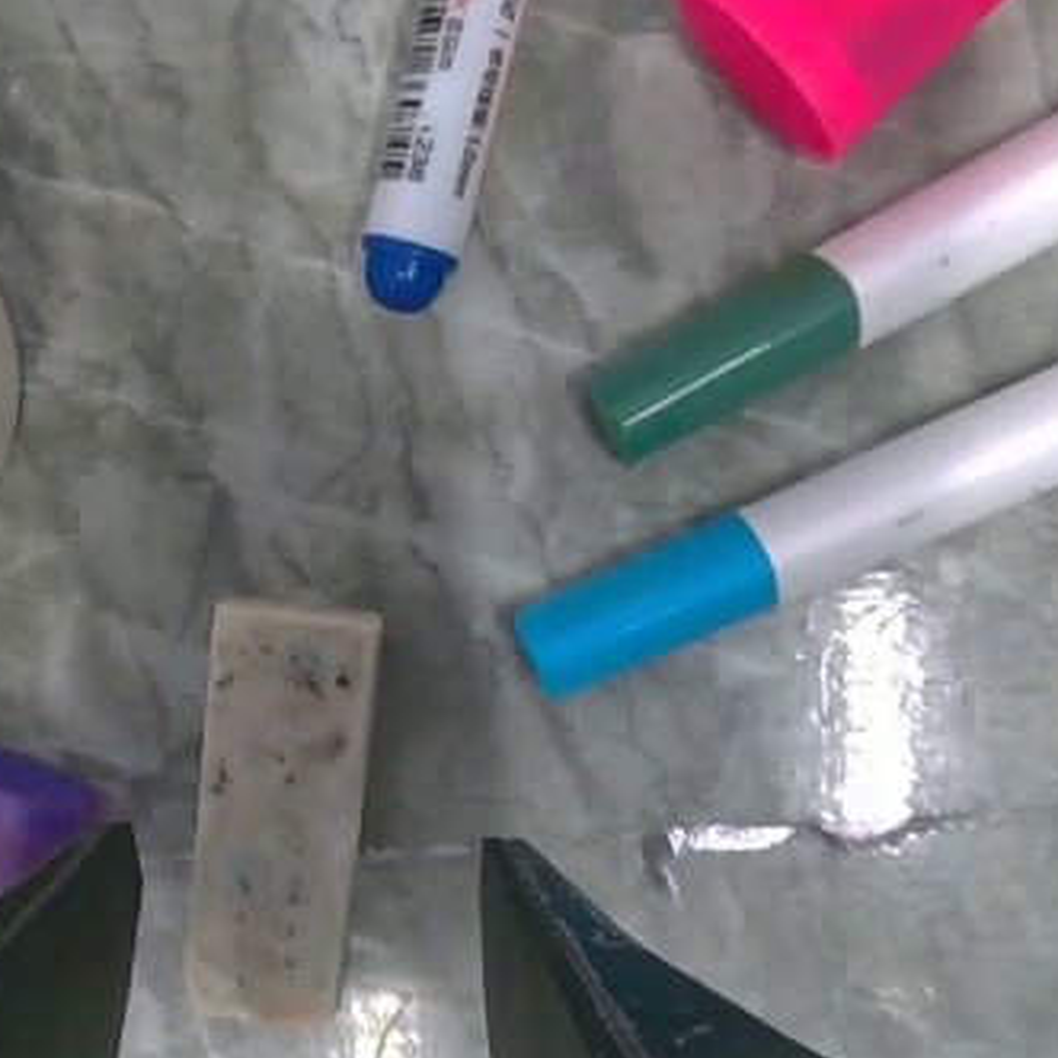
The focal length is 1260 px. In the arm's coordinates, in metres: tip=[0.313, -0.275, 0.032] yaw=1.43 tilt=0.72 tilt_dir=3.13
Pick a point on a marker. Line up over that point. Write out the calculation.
Marker: pixel (858, 17)
Spot straight below the gripper: (318, 844)
Offset right in the image ≈ 0.058 m
Offset up in the image ≈ 0.093 m
Image right, in the arm's axes = (cos(yaw), sin(yaw)) = (cos(1.43), sin(1.43)) = (0.140, 0.990)
Image up, in the arm's axes = (-sin(yaw), cos(yaw)) = (-0.990, 0.140)
Move = offset right × image right + offset up × image up = 0.058 × (0.140, 0.990) + 0.093 × (-0.990, 0.140) = (-0.084, 0.070) m
New position = tip + move = (0.313, -0.275) + (-0.084, 0.070) = (0.229, -0.205) m
Distance to move = √((-0.084)² + 0.070²) = 0.109 m
Already lined up (within 0.02 m)? 0.109 ≥ 0.02, so no
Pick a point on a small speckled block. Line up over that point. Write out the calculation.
Small speckled block: pixel (289, 807)
Spot straight below the gripper: (318, 844)
Offset right in the image ≈ -0.004 m
Offset up in the image ≈ 0.005 m
Image right, in the arm's axes = (cos(yaw), sin(yaw)) = (cos(1.43), sin(1.43)) = (0.140, 0.990)
Image up, in the arm's axes = (-sin(yaw), cos(yaw)) = (-0.990, 0.140)
Move = offset right × image right + offset up × image up = -0.004 × (0.140, 0.990) + 0.005 × (-0.990, 0.140) = (-0.006, -0.003) m
New position = tip + move = (0.313, -0.275) + (-0.006, -0.003) = (0.307, -0.278) m
Distance to move = √((-0.006)² + (-0.003)²) = 0.007 m
Already lined up (within 0.02 m)? 0.007 < 0.02, so yes
